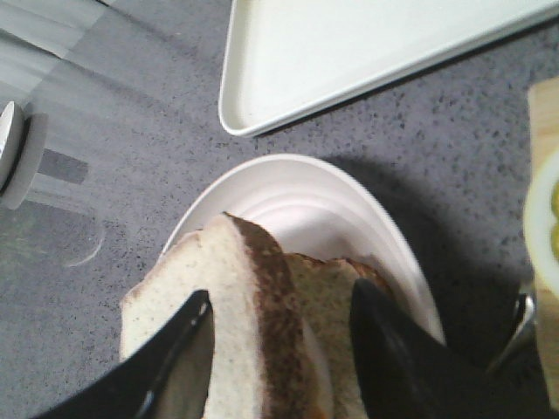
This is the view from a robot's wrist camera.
Q1. The spot at pixel (314, 248) closer than the spot at pixel (463, 39)? True or false?
A1. False.

Q2. The spot at pixel (533, 356) closer than the spot at pixel (385, 185)? True or false?
A2. True.

Q3. The spot at pixel (388, 59) closer than the spot at pixel (207, 230)? True or false?
A3. False.

Q4. how far away is the spot at pixel (298, 95) from the camera in this shot
Tell me briefly.
A4. The spot at pixel (298, 95) sits about 24.0 centimeters away.

